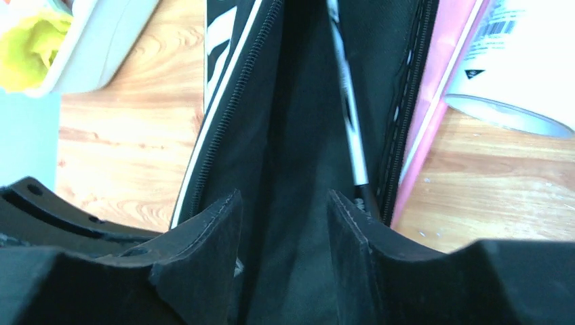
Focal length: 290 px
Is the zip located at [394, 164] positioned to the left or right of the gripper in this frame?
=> Right
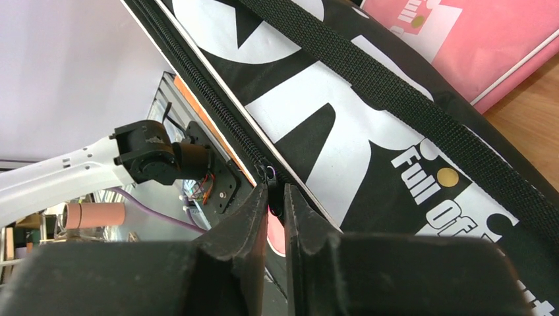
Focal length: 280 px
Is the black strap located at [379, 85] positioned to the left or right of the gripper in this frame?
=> Right
